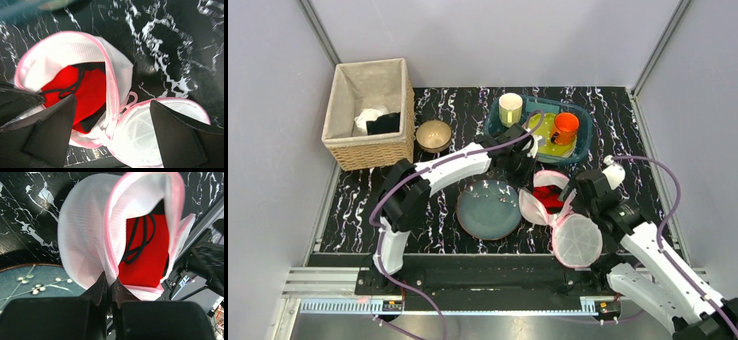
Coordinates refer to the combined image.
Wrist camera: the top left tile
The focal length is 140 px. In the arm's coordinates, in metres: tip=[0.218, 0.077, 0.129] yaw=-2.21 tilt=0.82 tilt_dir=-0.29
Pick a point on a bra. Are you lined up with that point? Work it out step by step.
Bra: pixel (84, 89)
Going straight down, the gripper lands at: (122, 96)
Offset right in the picture ~ -0.063 m
Offset up in the picture ~ 0.006 m
Picture right, in the arm's axes = (cos(yaw), sin(yaw)) = (cos(-2.21), sin(-2.21)) = (-0.597, -0.803)
Picture up, in the arm's axes = (-sin(yaw), cos(yaw)) = (0.803, -0.597)
Move = offset right * picture right + offset up * picture up = -0.063 * (-0.597, -0.803) + 0.006 * (0.803, -0.597) = (0.042, 0.047) m
Target = tip + move = (0.218, 0.077) + (0.042, 0.047) = (0.260, 0.124) m
Length of the move = sqrt(0.042**2 + 0.047**2) = 0.063 m
Lined up (within 0.02 m)? 0.063 >= 0.02, so no
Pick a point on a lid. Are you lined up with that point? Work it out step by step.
Lid: pixel (138, 134)
Going straight down, the gripper lands at: (122, 96)
Offset right in the picture ~ 0.018 m
Offset up in the picture ~ -0.064 m
Picture right, in the arm's axes = (cos(yaw), sin(yaw)) = (cos(-2.21), sin(-2.21)) = (-0.597, -0.803)
Picture up, in the arm's axes = (-sin(yaw), cos(yaw)) = (0.803, -0.597)
Move = offset right * picture right + offset up * picture up = 0.018 * (-0.597, -0.803) + (-0.064) * (0.803, -0.597) = (-0.062, 0.024) m
Target = tip + move = (0.218, 0.077) + (-0.062, 0.024) = (0.156, 0.101) m
Length of the move = sqrt((-0.062)**2 + 0.024**2) = 0.066 m
Lined up (within 0.02 m)? 0.066 >= 0.02, so no
